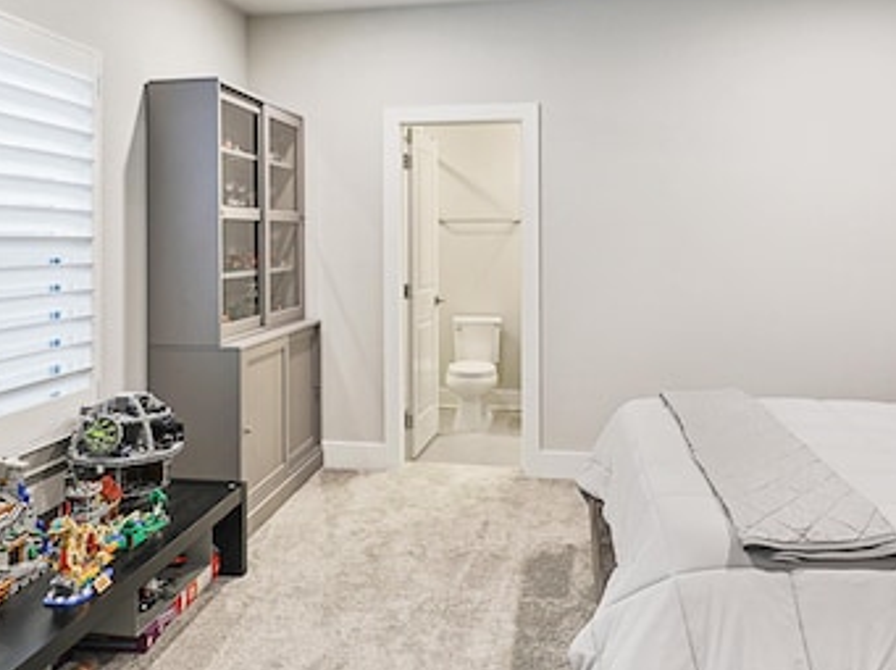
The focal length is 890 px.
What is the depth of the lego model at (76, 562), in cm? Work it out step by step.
Edges: (73, 516), (73, 607)
Physical size: about 27.0 cm
Size in the image = 607 - 516 = 91 px
Depth = focal length * physical size / size in the image = 890 * 27.0 / 91 = 264.1 cm
